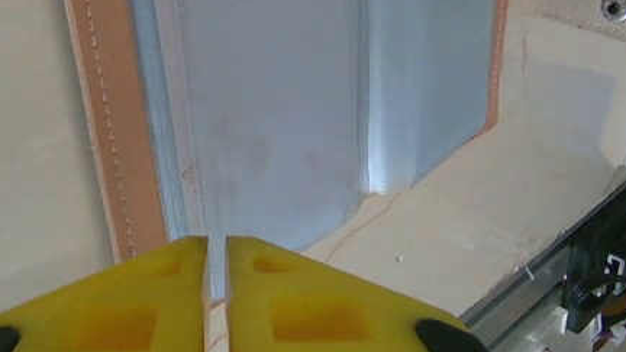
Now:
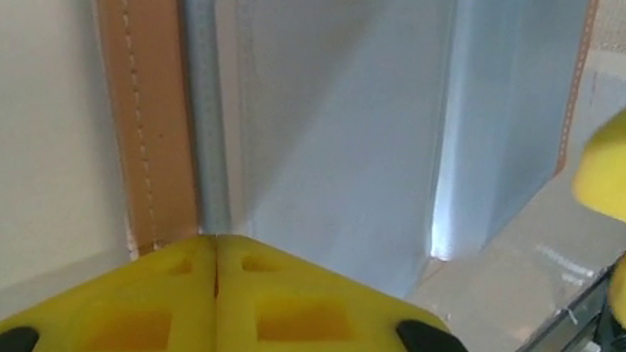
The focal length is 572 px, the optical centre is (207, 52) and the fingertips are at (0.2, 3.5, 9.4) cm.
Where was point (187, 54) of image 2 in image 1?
out of view
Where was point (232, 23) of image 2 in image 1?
out of view
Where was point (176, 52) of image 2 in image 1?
out of view
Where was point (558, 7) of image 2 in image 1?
out of view
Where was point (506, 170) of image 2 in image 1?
[430, 114]
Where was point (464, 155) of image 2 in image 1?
[387, 97]
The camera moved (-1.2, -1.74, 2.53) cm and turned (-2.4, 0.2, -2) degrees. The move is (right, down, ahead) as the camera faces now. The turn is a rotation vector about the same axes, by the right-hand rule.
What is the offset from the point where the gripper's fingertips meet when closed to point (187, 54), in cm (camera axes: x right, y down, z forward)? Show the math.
In image 1: out of view, so can't triangulate
Depth by eye: about 8.3 cm
Right of the camera = (x - centre x) * depth / focal length = (187 - 207) * 8.3 / 572 = -0.3 cm
Down from the camera = (y - centre y) * depth / focal length = (54 - 52) * 8.3 / 572 = 0.0 cm
Offset = (right, down, depth) - fingertips = (-0.3, 0.0, 8.3) - (0.2, 3.5, 9.4) = (-0.5, -3.5, -1.1) cm
Would closing now pinch that exact spot? no
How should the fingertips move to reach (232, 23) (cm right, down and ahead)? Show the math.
In image 1: out of view, so can't triangulate
Depth by eye: about 8.4 cm
Right of the camera = (x - centre x) * depth / focal length = (232 - 207) * 8.4 / 572 = 0.4 cm
Down from the camera = (y - centre y) * depth / focal length = (23 - 52) * 8.4 / 572 = -0.4 cm
Offset = (right, down, depth) - fingertips = (0.4, -0.4, 8.4) - (0.2, 3.5, 9.4) = (0.2, -3.9, -1.0) cm
Would closing now pinch that exact spot? no
